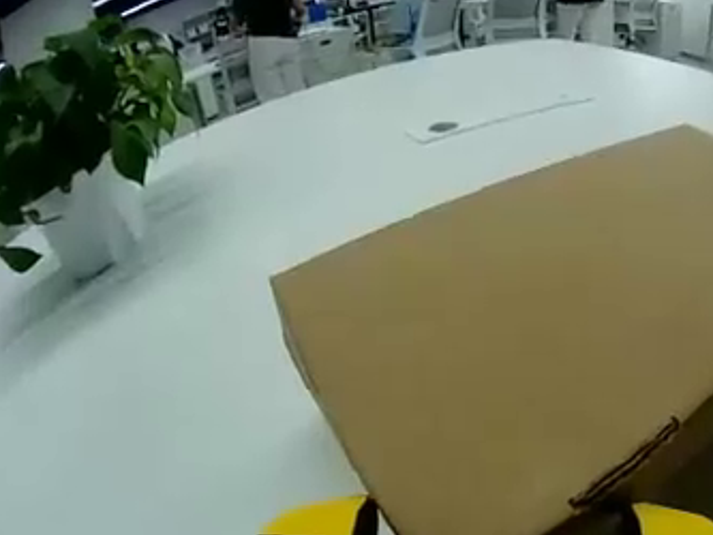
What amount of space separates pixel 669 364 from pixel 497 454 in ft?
0.19

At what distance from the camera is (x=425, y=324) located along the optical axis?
0.15 meters

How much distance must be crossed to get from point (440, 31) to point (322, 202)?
255.7 centimetres

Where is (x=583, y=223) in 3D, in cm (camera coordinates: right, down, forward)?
(9.2, -1.9, 16.8)

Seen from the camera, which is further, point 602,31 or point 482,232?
point 602,31

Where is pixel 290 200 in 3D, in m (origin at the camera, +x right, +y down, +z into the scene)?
(-0.079, -0.076, 0.513)

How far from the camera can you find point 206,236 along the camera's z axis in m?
0.50

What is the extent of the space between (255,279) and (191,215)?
23.1 cm

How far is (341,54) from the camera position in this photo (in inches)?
111.53

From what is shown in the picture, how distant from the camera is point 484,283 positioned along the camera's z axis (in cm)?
15.4

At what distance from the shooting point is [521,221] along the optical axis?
0.18m

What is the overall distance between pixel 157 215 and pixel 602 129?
61.8 cm

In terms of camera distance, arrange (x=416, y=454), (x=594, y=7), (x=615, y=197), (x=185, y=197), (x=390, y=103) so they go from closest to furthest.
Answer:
(x=416, y=454), (x=615, y=197), (x=185, y=197), (x=390, y=103), (x=594, y=7)

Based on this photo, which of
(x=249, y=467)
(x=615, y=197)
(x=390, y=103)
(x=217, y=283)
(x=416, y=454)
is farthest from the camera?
(x=390, y=103)

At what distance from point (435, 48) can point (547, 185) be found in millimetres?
2757

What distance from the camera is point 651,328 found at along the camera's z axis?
0.12 metres

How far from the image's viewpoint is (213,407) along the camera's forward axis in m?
0.28

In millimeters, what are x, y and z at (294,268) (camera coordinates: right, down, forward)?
(-27, 0, 196)

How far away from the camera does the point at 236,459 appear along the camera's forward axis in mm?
245

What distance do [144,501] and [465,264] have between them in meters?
0.24

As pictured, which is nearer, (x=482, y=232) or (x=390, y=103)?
(x=482, y=232)

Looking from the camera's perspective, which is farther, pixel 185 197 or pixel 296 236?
pixel 185 197

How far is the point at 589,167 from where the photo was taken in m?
0.20
